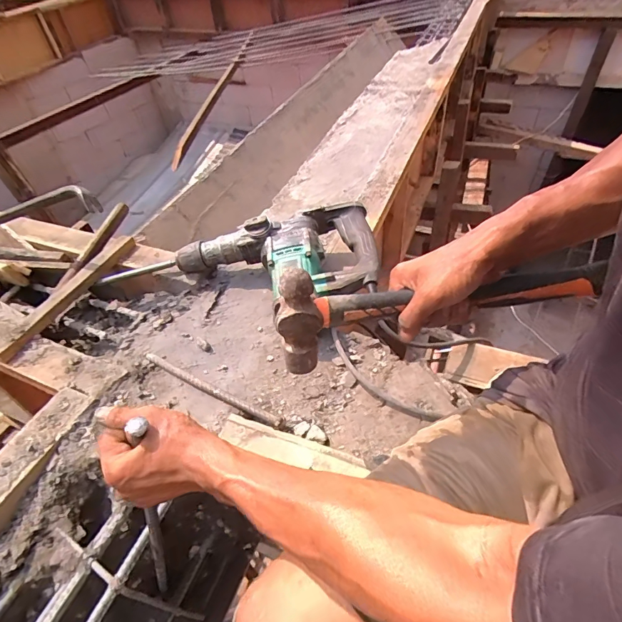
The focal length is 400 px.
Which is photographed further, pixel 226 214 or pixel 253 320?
pixel 226 214

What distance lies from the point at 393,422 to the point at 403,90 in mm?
1259

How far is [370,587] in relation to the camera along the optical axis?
0.233 m

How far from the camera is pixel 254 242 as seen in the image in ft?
2.355

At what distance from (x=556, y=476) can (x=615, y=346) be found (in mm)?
156

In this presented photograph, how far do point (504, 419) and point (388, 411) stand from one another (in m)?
0.186

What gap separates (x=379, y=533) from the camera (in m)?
0.249

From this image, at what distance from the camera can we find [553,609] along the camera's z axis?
0.166 m

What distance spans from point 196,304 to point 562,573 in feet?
2.237

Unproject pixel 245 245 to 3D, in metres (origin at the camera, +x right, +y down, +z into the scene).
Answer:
(-0.119, -0.118, 0.724)

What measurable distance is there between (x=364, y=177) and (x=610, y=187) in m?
0.672

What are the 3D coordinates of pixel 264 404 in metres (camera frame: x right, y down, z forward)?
(-0.068, 0.137, 0.591)

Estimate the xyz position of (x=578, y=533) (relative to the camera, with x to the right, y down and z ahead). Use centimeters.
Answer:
(11.9, 9.9, 17.9)

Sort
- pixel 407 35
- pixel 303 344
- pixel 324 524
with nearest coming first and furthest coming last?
pixel 324 524 → pixel 303 344 → pixel 407 35

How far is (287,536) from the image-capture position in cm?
28.5

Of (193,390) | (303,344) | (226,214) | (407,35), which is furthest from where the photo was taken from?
(407,35)

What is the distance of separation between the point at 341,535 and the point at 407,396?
1.141ft

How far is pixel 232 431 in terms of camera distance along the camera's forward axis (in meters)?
0.554

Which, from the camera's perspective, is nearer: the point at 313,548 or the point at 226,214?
the point at 313,548

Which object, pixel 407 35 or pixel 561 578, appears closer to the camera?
pixel 561 578

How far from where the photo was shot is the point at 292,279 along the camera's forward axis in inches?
14.65

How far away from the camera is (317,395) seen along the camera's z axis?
1.958ft

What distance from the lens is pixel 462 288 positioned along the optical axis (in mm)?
382
